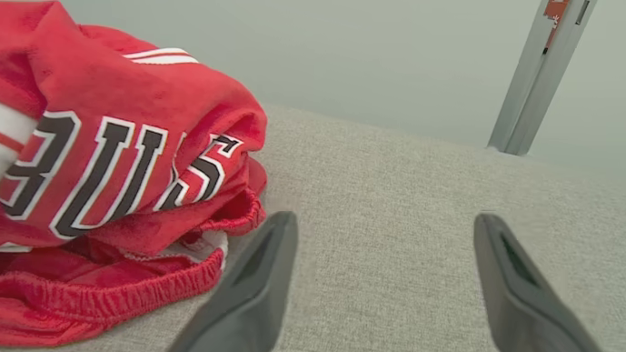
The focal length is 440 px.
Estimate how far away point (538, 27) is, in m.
0.662
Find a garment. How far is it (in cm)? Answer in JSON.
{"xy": [46, 178], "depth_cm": 16.8}
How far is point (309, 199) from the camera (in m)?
0.314
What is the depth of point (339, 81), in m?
0.728
